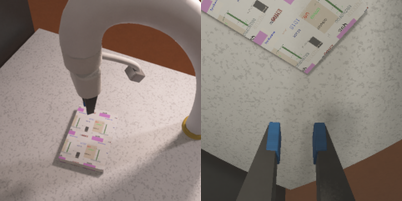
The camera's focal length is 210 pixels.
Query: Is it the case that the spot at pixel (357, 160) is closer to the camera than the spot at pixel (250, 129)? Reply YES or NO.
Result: NO
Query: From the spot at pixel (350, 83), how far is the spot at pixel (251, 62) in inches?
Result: Looks like 7.2 inches.
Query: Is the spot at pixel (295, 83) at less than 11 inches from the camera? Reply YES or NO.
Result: NO
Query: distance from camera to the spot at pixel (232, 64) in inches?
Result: Close to 14.2 inches.
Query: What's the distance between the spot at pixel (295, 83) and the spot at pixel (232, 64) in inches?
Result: Close to 4.7 inches.
